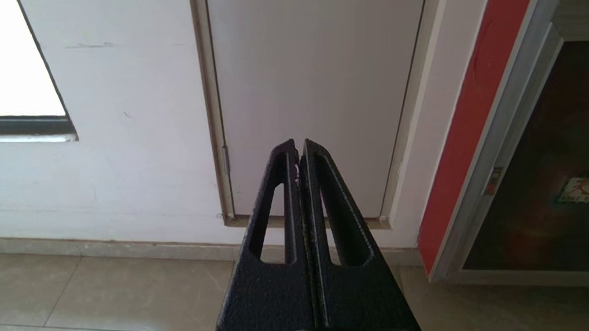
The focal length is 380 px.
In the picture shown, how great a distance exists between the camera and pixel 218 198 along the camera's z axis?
49.48 inches

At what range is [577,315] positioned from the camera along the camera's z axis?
1278 millimetres

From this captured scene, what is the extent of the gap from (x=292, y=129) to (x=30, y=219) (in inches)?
42.98

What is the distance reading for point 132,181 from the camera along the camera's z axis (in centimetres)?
122.6

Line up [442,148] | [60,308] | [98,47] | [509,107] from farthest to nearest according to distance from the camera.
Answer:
[60,308]
[442,148]
[98,47]
[509,107]

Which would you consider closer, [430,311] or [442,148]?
[442,148]

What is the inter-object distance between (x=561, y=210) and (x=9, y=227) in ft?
6.121

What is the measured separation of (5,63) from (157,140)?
0.514m

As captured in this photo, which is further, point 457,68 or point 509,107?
point 457,68

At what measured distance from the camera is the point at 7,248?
4.797 ft

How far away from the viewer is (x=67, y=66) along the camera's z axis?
38.41 inches

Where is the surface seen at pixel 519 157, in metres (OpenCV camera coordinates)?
(0.510, -0.018, 0.889)

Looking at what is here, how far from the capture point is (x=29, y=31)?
921 mm

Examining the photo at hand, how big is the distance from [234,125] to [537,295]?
1176mm

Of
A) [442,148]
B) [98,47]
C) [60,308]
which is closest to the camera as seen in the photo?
[98,47]

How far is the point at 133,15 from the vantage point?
890mm

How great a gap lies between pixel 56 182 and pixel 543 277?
159.4 centimetres

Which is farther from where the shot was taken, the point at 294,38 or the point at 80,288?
the point at 80,288

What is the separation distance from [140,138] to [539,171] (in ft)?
3.495

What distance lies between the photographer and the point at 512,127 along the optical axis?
83.5 centimetres

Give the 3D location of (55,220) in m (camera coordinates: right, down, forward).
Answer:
(-0.918, 0.212, 1.368)

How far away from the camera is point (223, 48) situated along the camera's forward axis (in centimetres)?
96.7

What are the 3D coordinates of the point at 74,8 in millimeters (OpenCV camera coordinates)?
(-543, -388, 881)
